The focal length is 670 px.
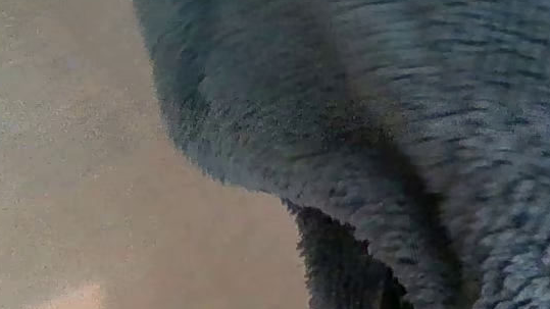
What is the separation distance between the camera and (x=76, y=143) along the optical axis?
31.6 cm

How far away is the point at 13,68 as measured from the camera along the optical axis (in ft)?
0.992

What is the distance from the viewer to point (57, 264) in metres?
0.317

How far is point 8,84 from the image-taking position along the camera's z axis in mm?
301

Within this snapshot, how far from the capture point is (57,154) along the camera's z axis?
1.023 feet

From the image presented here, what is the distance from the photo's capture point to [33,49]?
1.003 ft

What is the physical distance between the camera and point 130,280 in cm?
33.4
